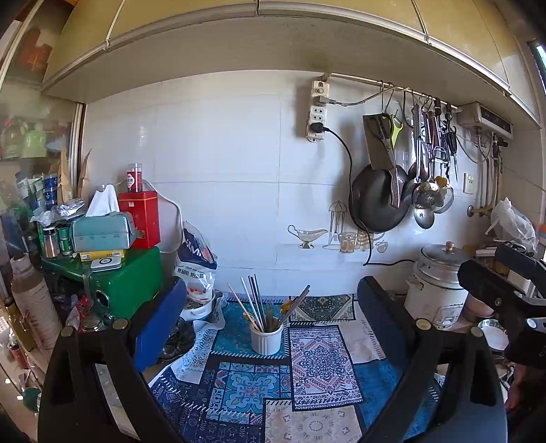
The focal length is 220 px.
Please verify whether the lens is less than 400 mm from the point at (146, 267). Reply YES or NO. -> NO
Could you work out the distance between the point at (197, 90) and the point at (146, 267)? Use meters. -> Approximately 0.607 m.
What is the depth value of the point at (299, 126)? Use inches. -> Its depth is about 25.0 in.
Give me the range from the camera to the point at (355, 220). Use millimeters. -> It's 659 mm away.
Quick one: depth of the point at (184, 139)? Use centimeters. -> Around 65.0 cm.
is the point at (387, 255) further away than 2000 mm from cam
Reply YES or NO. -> NO
